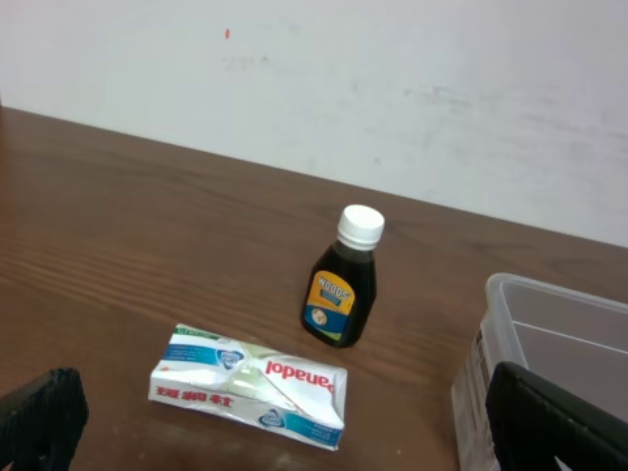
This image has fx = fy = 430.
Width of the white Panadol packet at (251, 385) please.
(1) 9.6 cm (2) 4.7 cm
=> (2) 4.7 cm
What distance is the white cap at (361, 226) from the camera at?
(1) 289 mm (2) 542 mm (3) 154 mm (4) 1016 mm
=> (1) 289 mm
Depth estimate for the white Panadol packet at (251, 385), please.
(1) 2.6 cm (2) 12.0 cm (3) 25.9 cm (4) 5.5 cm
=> (3) 25.9 cm
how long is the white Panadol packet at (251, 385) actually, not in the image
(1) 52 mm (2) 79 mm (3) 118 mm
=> (3) 118 mm
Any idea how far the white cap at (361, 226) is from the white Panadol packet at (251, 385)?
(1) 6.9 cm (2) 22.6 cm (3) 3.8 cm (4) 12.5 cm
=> (4) 12.5 cm
